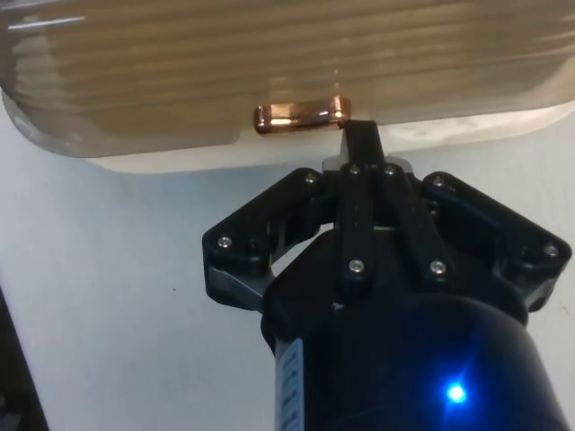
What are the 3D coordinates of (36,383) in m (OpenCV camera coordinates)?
(-0.270, 0.170, 0.590)

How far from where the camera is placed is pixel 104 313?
1.794 feet

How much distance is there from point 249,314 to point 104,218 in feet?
0.534

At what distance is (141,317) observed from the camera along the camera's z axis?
21.37 inches

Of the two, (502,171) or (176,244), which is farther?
(176,244)

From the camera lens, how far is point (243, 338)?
1.759ft

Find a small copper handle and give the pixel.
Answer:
(302,117)

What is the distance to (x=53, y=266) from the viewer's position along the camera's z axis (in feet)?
1.755

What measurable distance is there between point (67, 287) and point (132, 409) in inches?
5.91

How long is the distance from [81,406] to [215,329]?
184mm

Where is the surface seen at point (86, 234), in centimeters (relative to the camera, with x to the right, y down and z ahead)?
(-19.1, 0.9, 51.9)

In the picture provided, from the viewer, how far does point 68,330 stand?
1.836 feet

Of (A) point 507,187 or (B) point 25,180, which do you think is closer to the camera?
(A) point 507,187

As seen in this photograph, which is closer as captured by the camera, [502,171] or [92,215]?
[502,171]

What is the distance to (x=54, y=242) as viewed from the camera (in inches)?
20.71

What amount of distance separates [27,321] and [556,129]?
0.523 m

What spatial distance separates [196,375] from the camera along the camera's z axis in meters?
0.558

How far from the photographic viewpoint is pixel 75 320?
0.554 meters
